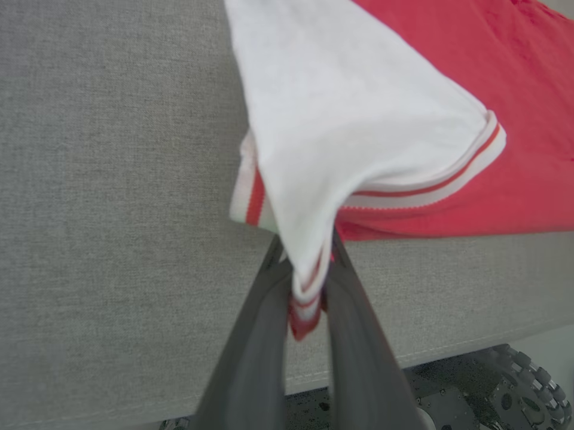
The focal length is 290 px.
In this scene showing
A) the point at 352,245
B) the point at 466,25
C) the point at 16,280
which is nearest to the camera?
the point at 16,280

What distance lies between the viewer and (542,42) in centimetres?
24.4

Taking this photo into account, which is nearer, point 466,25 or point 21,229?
point 21,229

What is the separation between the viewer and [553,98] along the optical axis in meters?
0.24

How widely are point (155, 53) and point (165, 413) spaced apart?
19.2 cm

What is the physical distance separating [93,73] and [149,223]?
0.267 ft

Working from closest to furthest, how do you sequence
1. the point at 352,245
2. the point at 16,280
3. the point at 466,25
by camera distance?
the point at 16,280 < the point at 352,245 < the point at 466,25

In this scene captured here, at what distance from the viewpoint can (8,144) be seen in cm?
13.3

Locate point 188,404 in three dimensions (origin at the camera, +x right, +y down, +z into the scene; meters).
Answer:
(-0.052, 0.101, 0.157)

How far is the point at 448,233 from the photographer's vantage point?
198 mm

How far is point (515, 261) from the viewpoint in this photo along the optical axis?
220mm

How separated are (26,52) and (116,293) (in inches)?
5.02

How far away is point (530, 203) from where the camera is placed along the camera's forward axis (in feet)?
0.69

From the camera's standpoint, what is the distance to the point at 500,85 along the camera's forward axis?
0.22 metres

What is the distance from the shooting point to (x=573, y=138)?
9.37 inches

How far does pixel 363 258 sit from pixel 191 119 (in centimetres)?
12.9

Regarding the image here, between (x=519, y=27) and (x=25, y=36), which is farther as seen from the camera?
(x=519, y=27)

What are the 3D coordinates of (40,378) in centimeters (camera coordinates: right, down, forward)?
(-11.8, 7.8, 13.8)

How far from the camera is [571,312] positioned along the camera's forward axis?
0.25 metres

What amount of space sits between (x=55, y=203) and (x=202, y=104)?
87mm

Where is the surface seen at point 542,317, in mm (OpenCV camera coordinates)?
(216, 87, 236)

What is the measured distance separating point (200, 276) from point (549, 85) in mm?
325
